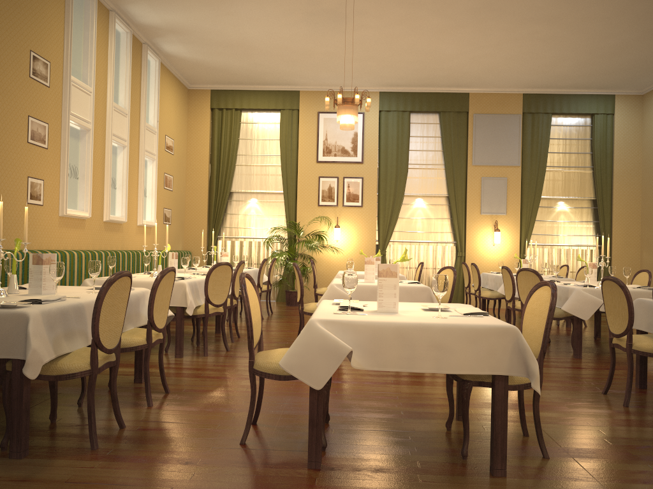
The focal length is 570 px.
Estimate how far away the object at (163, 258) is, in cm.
642.9
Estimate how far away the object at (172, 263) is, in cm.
663.6
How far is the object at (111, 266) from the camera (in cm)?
577.4
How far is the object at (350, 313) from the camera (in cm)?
304.1
